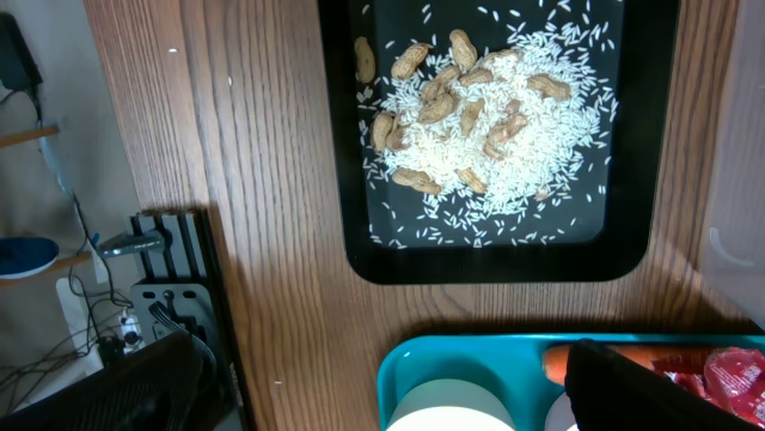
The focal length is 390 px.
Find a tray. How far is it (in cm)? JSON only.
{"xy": [397, 256], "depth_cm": 29.1}
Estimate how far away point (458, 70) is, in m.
0.24
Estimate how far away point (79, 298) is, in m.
1.44
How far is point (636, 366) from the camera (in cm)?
7.6
